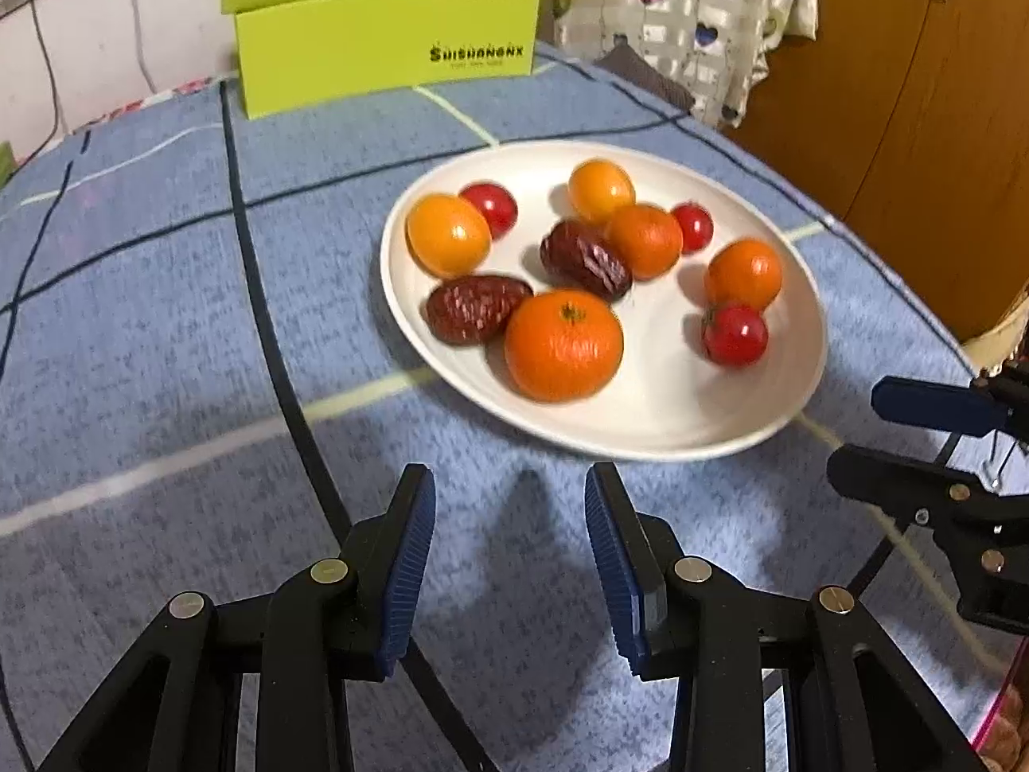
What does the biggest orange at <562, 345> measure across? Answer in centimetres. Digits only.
4.0
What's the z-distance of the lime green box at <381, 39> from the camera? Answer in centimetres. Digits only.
33.8
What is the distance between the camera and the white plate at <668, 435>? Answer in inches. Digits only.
6.4
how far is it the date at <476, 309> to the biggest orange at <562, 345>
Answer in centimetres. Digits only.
3.7
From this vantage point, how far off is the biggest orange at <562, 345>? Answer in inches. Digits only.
6.0
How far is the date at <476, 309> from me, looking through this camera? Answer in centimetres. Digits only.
17.3
